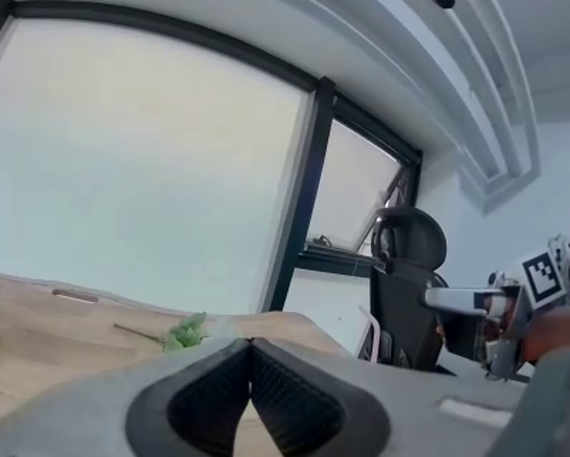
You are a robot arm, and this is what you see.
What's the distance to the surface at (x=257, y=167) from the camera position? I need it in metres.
0.948 m

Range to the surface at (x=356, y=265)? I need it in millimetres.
1232 mm

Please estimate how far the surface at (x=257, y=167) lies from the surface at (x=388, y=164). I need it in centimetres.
105.7 cm

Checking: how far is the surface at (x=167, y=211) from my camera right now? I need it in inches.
30.5 in

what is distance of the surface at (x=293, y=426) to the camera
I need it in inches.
2.7 in

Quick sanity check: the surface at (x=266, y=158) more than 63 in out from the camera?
no

